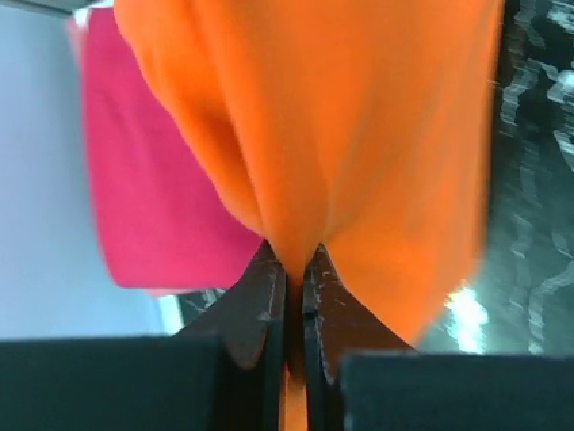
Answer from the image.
Need the closer of the point at (50, 44) and the point at (157, 245) to the camera.
(A) the point at (157, 245) (B) the point at (50, 44)
=> A
Out of the point at (567, 41) and the point at (167, 315), which is closer in?
(A) the point at (167, 315) (B) the point at (567, 41)
=> B
How far into the scene is the point at (7, 283), counting from the camera?
(A) 1.696m (B) 0.812m (C) 0.389m
=> C
Range to the point at (540, 39)?
(A) 0.091m (B) 0.049m (C) 0.314m (D) 0.169m
=> C
What depth would a depth sensor at the camera report for the point at (555, 190)?
(A) 0.324m (B) 0.205m (C) 0.514m (D) 0.814m
=> A
How much is the distance from the point at (540, 39) to the point at (7, 283)?
(A) 0.245m (B) 0.399m (C) 0.092m (D) 0.150m
=> B
